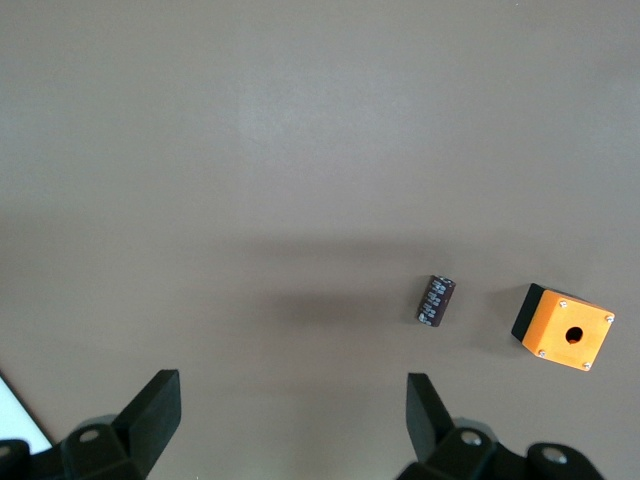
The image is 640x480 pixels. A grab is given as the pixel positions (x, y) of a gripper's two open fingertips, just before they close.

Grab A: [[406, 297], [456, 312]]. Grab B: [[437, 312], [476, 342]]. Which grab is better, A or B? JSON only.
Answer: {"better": "A", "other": "finger_hits_object"}

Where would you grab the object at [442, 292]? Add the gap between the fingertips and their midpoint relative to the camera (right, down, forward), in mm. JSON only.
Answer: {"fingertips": [[417, 292], [450, 304]], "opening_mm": 47, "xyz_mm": [146, 75, 505]}

